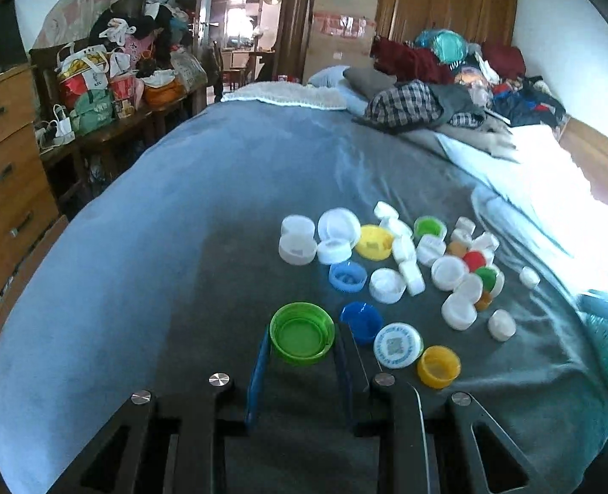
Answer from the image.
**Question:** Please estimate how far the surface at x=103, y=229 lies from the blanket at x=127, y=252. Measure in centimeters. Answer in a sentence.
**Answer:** The straight-line distance between the surface at x=103, y=229 and the blanket at x=127, y=252 is 5.8 cm.

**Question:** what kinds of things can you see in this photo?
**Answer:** plastic bottle caps, a bed, piled clothes, bags, wooden drawers, a cardboard box and a gripper

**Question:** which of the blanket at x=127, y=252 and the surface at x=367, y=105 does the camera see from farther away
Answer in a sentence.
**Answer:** Between the blanket at x=127, y=252 and the surface at x=367, y=105, the object deeper in the scene is the surface at x=367, y=105.

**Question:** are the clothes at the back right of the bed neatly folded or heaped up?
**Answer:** they're heaped up in a messy pile.

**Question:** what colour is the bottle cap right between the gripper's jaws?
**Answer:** green

